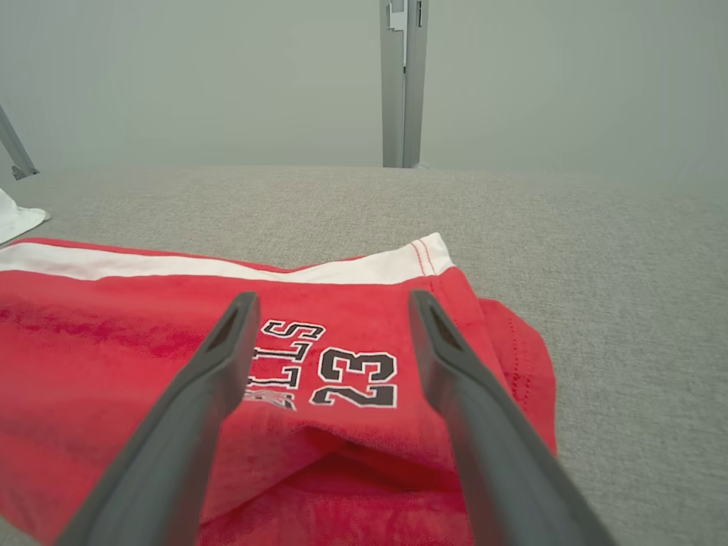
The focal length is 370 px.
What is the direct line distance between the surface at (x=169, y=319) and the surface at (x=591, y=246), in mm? roughly 272 millimetres
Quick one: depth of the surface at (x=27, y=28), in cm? The camera is 69.2 centimetres from the surface at (x=27, y=28).
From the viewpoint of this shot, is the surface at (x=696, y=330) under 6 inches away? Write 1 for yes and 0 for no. 0
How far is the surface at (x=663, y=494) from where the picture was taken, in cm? About 15.2 centimetres.
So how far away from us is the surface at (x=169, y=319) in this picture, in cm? About 17.3 centimetres from the camera.
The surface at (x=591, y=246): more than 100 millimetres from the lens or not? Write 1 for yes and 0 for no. 1
